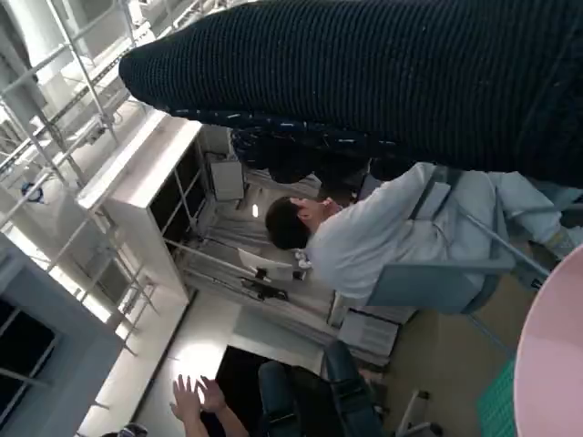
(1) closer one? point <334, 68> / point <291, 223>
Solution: point <334, 68>
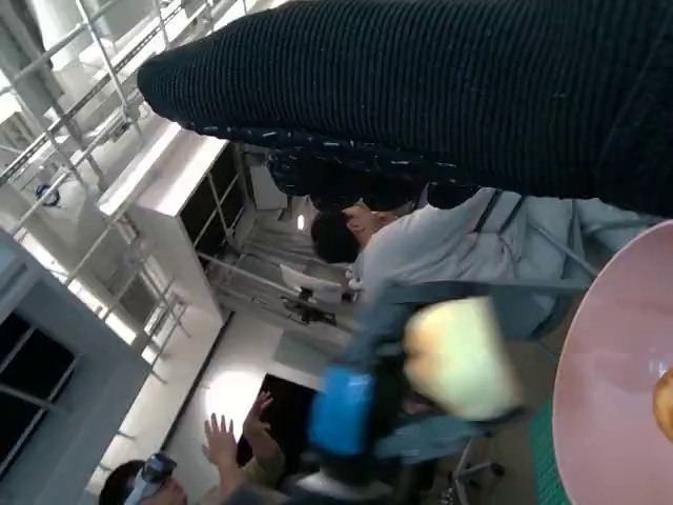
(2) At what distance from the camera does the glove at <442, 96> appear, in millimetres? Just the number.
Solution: 71
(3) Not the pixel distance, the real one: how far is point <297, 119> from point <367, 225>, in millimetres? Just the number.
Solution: 1156
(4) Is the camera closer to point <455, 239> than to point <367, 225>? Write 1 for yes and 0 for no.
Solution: 1
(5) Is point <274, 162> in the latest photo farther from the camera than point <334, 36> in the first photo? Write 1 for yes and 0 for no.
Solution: 1
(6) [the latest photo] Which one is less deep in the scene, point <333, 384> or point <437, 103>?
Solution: point <437, 103>
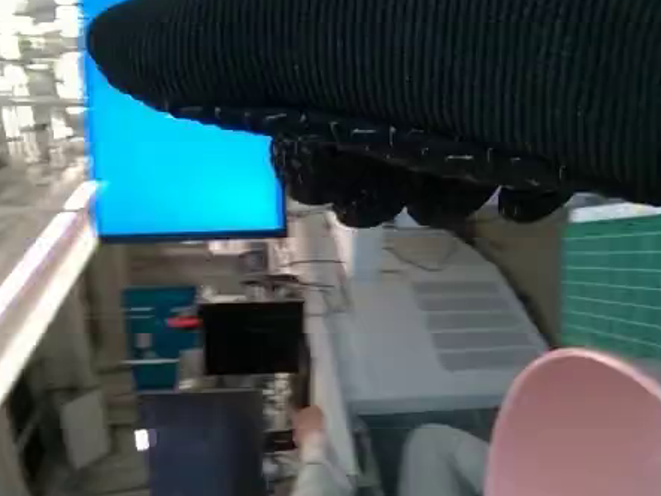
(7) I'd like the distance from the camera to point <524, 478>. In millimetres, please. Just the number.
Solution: 247
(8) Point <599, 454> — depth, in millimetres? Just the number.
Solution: 229
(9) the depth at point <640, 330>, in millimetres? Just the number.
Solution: 411
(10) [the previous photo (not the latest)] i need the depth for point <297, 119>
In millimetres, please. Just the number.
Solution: 80
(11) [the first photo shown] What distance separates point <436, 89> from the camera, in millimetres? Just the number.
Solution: 74
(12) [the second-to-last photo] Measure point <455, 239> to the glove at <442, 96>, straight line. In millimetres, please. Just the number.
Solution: 978
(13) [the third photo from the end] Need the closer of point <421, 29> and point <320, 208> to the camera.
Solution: point <421, 29>
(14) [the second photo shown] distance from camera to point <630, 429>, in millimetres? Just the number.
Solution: 281
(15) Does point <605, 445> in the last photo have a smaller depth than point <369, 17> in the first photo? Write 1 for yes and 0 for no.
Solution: 0
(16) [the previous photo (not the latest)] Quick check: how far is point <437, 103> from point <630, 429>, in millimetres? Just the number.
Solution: 311
